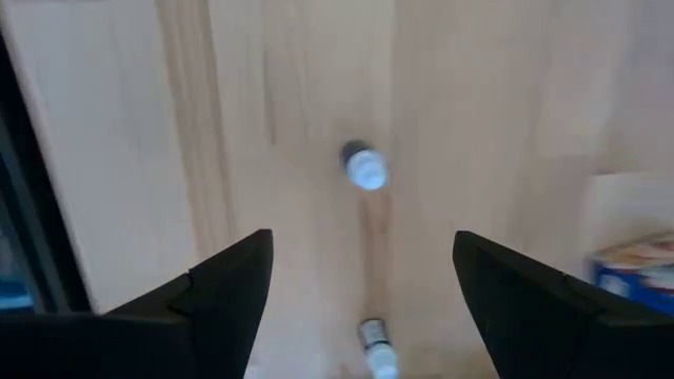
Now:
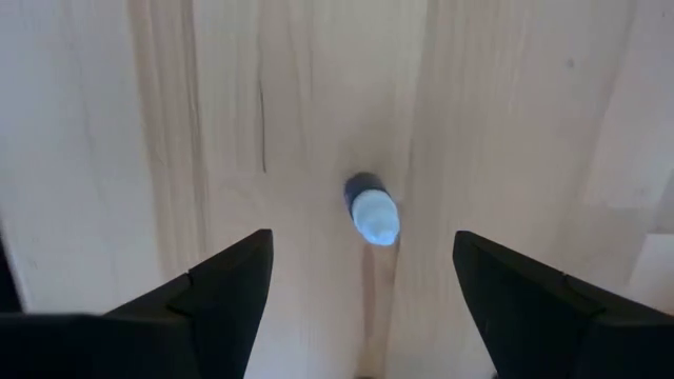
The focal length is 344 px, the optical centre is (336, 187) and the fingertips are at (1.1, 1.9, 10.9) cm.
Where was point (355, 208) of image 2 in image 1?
[350, 164]
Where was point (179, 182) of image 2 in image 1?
[206, 164]
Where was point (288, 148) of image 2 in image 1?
[291, 125]
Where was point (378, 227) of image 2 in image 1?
[369, 175]
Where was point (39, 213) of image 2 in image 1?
[94, 198]
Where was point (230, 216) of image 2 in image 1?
[249, 186]
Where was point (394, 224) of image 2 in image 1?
[383, 174]
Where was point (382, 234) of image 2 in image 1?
[373, 179]
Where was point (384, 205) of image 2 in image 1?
[374, 161]
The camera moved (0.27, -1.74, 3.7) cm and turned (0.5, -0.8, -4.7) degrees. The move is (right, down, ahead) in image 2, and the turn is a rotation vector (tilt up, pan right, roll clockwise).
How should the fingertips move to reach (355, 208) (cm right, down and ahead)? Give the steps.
In image 1: (350, 164)
Lens distortion: small
Without the rotation = (350, 164) rotated by (-0.5, 0.8, 4.7) degrees = (357, 168)
Shift in y = 168 − 208 = -40 px
Pixels from centre = 168 − 187 = -19 px
Depth = (focal length × move down − pixels from centre × move ahead) / shift = (344 × (-1.74) − (-19) × 3.7) / (-40) = (-598.56 − (-70.3)) / (-40) = -528.26 / (-40) = 13.2 cm
Right of the camera = (x − centre x) × depth / focal length = (355 − 336) × 13.2 / 344 = 0.7 cm
Down from the camera = (y − centre y) × depth / focal length = (208 − 187) × 13.2 / 344 = 0.8 cm
From the fingertips = (right, down, depth) − fingertips = (0.7, 0.8, 13.2) − (1.1, 1.9, 10.9) = (-0.4, -1.1, 2.3) cm
Between the fingers? no
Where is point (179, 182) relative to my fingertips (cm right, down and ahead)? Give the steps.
In image 1: (206, 164)
Lens distortion: small
Without the rotation = (206, 164) rotated by (-0.5, 0.8, 4.7) degrees = (214, 157)
Shift in x = 214 − 179 = 35 px
Pixels from centre = 214 − 336 = -122 px
Depth = (focal length × move right − pixels from centre × move ahead) / shift = (344 × 0.27 − (-122) × 3.7) / 35 = (92.88 − (-451.4)) / 35 = 544.28 / 35 = 15.6 cm
Right of the camera = (x − centre x) × depth / focal length = (179 − 336) × 15.6 / 344 = -7.1 cm
Down from the camera = (y − centre y) × depth / focal length = (182 − 187) × 15.6 / 344 = -0.2 cm
From the fingertips = (right, down, depth) − fingertips = (-7.1, -0.2, 15.6) − (1.1, 1.9, 10.9) = (-8.2, -2.1, 4.7) cm
Between the fingers? no
